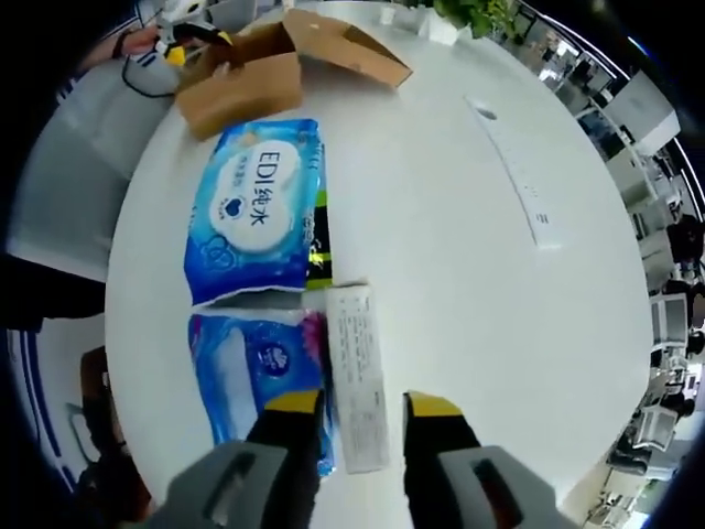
need width of the slim white carton
[1] 1.1 in [2] 0.6 in
-> 1
how far away is the slim white carton from the camera in this shot
[1] 7.6 in [2] 4.8 in [3] 3.0 in
-> 2
